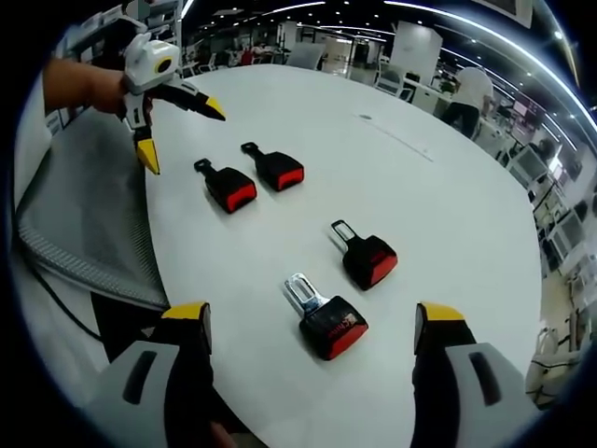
Q1. Range to the point at (220, 306) (cm)? Roughly is fine.
A1. 18 centimetres

Q2. The point at (295, 116) is less than 30 centimetres from camera, true?
A2. no

Q3. How much distance separates the camera from the point at (293, 257) (cm)? Roughly is fine.
A3. 22 centimetres

Q4. By how much does the camera's distance to the point at (420, 119) exceed its distance to the point at (428, 175) (cm)? Roughly is fine.
A4. 35 centimetres

Q5. whether the point at (199, 78) is farther from the viewer than the point at (407, 119)
A5. yes

Q6. How far is the point at (428, 175) away from the point at (420, 119) (cm)? Roughly is fine.
A6. 59 centimetres

Q7. I want to know how far the point at (220, 306) is from the point at (293, 257). Give it in cm. Roughly is fine.
A7. 10 centimetres

